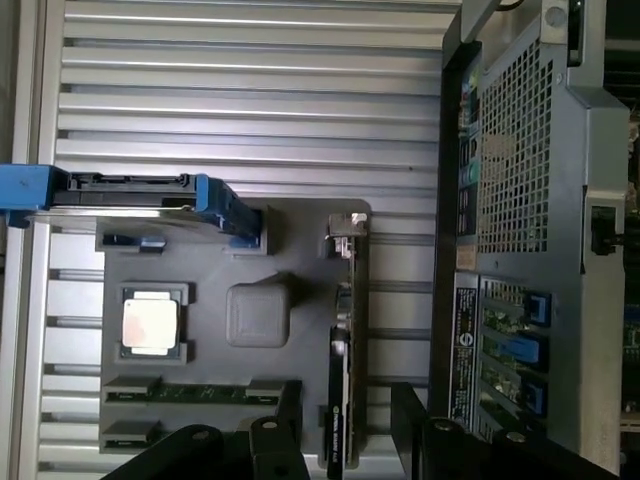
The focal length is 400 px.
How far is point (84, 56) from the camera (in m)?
0.337
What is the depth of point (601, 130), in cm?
15.7
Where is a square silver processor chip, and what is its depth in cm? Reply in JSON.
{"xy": [150, 319], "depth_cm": 30.7}
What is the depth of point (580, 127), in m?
0.161
